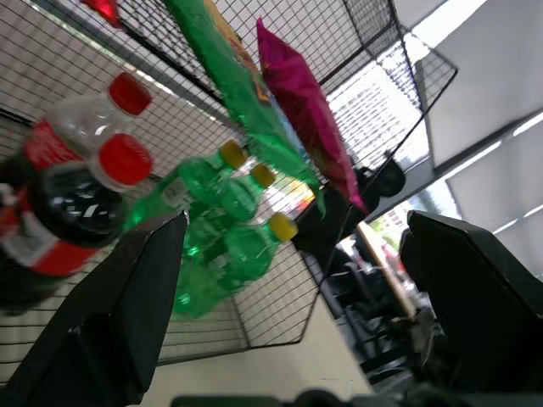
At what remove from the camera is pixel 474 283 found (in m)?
0.073

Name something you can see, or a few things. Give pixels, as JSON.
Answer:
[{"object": "green bag", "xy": [229, 76]}]

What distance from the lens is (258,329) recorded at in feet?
1.585

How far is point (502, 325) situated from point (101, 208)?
19.4 cm

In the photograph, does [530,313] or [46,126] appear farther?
[46,126]

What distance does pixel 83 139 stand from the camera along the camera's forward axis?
240 millimetres

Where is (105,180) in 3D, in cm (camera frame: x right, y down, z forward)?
(-8.9, -1.3, 18.1)

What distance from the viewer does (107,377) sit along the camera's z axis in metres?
0.062

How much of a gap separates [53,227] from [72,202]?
0.017 metres

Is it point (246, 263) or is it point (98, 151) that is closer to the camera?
point (98, 151)

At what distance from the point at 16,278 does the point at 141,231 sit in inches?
6.81

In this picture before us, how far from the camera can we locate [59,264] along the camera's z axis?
0.196 metres

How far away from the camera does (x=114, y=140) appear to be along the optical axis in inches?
7.14

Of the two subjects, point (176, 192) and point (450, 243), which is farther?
point (176, 192)

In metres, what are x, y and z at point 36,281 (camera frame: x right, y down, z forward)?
(-0.143, 0.047, 0.202)

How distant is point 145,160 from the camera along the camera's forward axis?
7.47 inches

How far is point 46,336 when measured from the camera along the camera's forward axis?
0.057 metres

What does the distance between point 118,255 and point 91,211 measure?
0.139 metres
